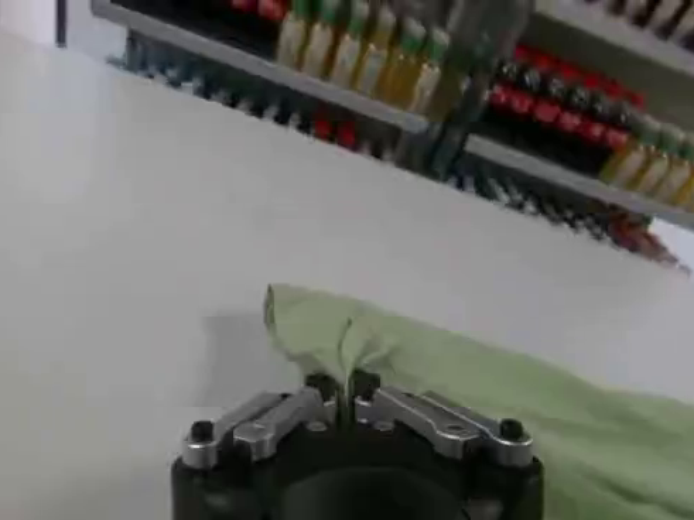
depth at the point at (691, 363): 436 millimetres.
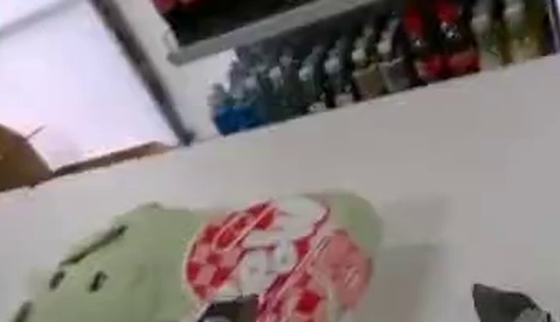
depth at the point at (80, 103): 2599 millimetres.
